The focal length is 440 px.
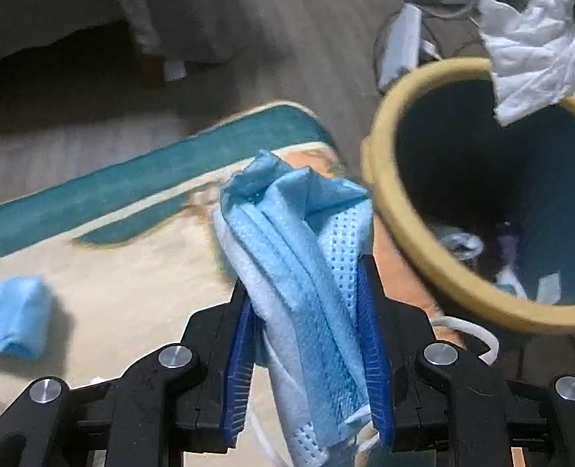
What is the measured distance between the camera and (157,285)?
27.3cm

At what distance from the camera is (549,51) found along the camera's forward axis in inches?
6.06

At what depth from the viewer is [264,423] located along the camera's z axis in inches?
9.07

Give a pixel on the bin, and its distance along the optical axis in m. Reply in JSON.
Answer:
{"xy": [515, 195], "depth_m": 0.448}

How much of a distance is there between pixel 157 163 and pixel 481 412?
0.288 metres

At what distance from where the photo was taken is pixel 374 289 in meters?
0.103

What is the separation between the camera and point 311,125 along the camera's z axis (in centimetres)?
34.8

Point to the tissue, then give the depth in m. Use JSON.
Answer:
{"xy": [545, 44], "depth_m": 0.155}

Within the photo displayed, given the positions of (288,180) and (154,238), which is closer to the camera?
(288,180)

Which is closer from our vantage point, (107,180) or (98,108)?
(107,180)

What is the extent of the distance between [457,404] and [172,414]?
0.048m

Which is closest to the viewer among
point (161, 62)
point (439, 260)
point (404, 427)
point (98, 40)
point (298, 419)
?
point (404, 427)

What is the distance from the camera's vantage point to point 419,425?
0.067 metres

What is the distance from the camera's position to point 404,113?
12.77 inches

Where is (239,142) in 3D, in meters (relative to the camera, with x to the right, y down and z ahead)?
(-0.036, -0.067, 0.320)

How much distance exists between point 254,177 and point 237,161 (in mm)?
205

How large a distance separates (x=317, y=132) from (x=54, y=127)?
536 millimetres

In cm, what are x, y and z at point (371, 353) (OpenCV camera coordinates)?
(1.8, 2.6, 9.1)

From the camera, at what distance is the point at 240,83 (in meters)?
0.714
